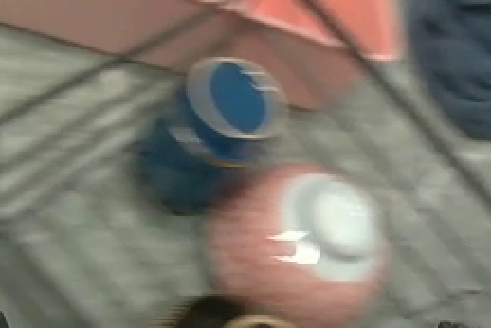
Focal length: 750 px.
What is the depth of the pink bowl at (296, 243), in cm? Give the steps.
Physical size ≈ 10.7 cm
Opposite edges: (222, 204), (380, 285)
Apparent size = √((380 - 222)² + (285 - 204)²) = 178 px
Distance = focal length · physical size / apparent size = 750 · 10.7 / 178 = 45.1 cm
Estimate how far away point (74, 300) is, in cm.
41.4
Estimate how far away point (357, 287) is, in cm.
43.5
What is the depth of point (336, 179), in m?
0.445
